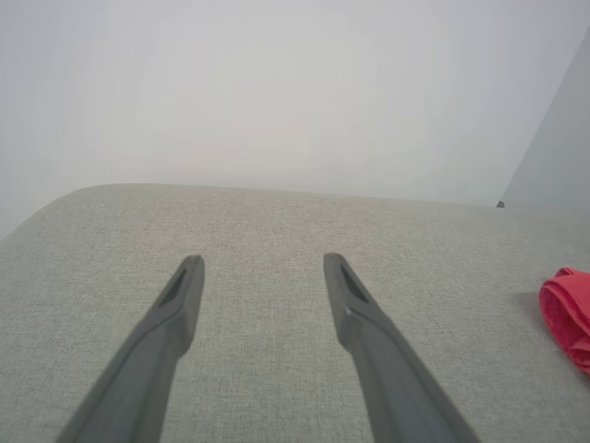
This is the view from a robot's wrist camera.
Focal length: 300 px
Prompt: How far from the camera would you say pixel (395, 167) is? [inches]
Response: roughly 27.6 in

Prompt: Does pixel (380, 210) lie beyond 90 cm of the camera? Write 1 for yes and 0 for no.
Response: 0

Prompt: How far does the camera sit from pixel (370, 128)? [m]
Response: roughly 0.648 m

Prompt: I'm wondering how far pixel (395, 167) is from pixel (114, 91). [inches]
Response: roughly 24.5 in

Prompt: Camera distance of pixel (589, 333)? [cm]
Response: roughly 23.3 cm

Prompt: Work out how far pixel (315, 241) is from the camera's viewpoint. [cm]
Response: roughly 33.5 cm

